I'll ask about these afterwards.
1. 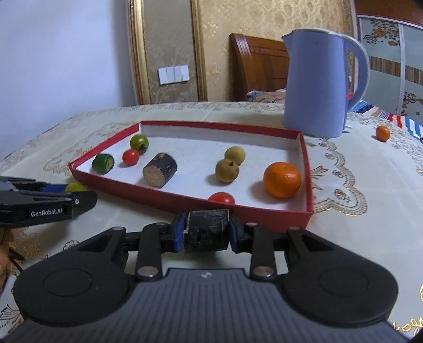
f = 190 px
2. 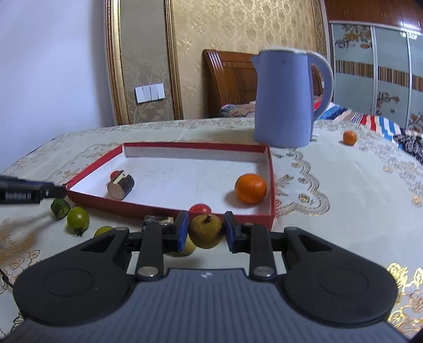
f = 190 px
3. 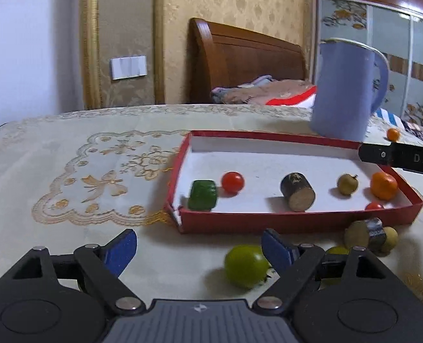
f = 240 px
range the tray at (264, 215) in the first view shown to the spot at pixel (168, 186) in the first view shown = 133 millimeters
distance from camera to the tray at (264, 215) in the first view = 156 millimeters
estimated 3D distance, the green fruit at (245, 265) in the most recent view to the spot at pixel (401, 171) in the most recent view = 417 millimeters
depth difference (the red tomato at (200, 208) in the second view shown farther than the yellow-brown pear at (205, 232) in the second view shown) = 103 millimeters
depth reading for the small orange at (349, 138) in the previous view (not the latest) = 419 millimeters
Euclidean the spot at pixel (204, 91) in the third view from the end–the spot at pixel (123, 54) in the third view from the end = 530 millimeters
